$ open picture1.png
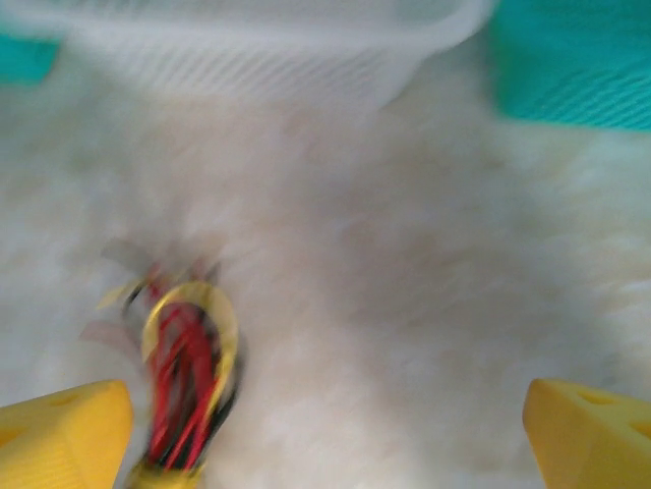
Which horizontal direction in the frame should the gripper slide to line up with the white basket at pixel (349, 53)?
Right
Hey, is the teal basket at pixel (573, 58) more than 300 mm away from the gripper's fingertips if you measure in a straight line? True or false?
False
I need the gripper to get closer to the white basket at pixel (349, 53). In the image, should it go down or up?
Up
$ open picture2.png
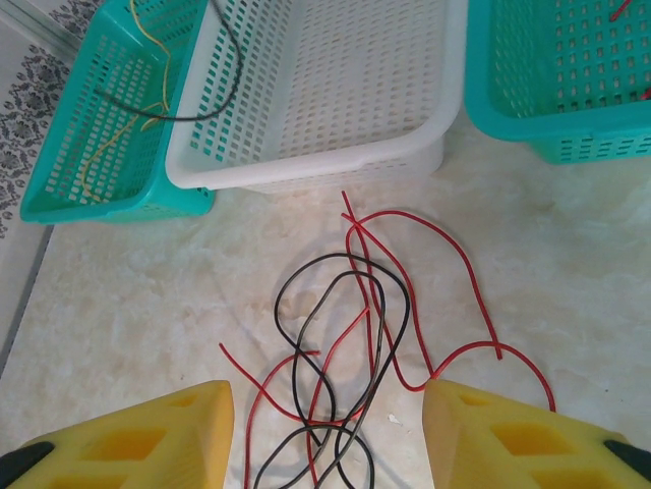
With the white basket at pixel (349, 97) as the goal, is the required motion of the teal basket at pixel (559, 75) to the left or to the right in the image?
Left
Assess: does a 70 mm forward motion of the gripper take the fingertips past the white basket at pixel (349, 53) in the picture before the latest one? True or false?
False
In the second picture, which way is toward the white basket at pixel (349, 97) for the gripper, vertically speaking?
Up
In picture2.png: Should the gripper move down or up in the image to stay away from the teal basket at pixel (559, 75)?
Down
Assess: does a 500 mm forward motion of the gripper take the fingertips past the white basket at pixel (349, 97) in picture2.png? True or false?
True
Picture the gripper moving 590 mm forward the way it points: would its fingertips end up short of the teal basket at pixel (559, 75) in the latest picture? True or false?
False
